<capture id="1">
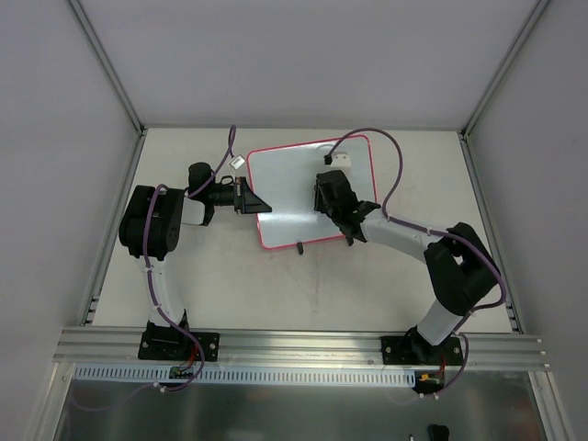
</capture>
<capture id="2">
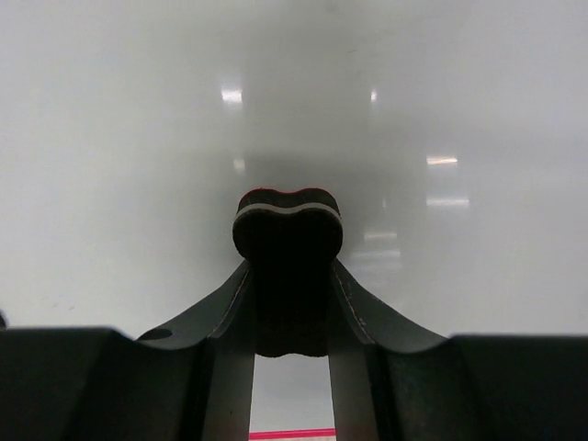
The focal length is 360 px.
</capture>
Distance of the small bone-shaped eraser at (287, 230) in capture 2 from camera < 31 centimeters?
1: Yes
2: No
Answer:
1
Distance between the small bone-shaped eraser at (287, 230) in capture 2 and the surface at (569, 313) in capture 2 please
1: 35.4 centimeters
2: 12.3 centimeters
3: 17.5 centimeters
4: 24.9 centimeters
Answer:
2
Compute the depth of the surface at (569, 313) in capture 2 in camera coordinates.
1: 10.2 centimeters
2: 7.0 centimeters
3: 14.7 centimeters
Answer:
3
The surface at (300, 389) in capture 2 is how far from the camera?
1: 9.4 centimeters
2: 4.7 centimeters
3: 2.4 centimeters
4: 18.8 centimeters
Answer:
4
